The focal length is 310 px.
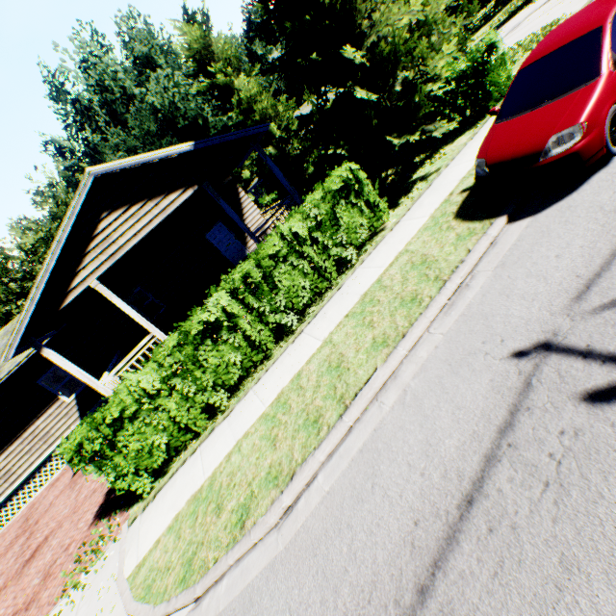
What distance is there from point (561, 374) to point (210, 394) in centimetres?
660

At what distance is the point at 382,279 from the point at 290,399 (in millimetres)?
3184

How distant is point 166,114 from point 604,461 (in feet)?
167

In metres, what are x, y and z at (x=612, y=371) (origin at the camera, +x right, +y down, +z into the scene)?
(2.79, 0.58, 2.82)

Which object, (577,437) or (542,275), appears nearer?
(577,437)

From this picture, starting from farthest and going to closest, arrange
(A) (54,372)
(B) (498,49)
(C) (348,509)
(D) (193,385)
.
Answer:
(A) (54,372)
(B) (498,49)
(D) (193,385)
(C) (348,509)

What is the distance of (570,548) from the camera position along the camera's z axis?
2225 millimetres

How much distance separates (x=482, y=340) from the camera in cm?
400

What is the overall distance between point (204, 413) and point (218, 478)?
2185mm

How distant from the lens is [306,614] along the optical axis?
308 cm

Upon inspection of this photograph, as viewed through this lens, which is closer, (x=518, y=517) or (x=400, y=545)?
(x=518, y=517)

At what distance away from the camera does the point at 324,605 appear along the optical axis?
3.03 meters

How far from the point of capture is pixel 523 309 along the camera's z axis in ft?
12.9

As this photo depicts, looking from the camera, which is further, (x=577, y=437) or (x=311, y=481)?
(x=311, y=481)

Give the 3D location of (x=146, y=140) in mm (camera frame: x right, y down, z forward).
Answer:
(-21543, -22443, 41156)

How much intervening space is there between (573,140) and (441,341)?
11.7 feet

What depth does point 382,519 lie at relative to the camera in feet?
10.6

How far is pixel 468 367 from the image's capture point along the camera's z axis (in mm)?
3863

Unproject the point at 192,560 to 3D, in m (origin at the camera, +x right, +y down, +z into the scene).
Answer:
(-1.70, 3.70, 4.51)

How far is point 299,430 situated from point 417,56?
977 cm

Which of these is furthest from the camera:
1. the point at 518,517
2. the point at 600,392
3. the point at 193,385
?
the point at 193,385

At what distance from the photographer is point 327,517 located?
145 inches

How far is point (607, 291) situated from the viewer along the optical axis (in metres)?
3.37
